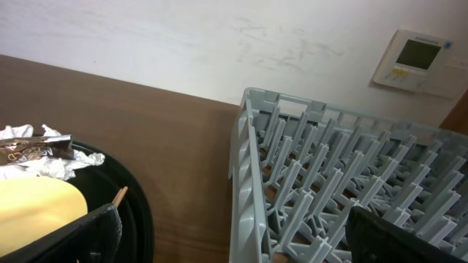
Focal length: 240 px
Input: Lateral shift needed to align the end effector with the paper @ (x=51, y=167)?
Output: 22.6 cm to the left
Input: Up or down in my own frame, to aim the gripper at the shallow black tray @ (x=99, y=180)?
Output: down
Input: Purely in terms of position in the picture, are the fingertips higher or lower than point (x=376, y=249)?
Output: higher
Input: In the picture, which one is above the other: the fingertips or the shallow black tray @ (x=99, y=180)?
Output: the shallow black tray @ (x=99, y=180)
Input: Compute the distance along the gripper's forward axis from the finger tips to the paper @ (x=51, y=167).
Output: 17.4 cm
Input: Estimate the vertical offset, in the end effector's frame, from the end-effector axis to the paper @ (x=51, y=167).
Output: 9.2 cm down
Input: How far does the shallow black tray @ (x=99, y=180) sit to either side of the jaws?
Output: 17.4 cm to the left
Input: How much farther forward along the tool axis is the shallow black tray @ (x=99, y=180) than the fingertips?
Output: 18.0 cm
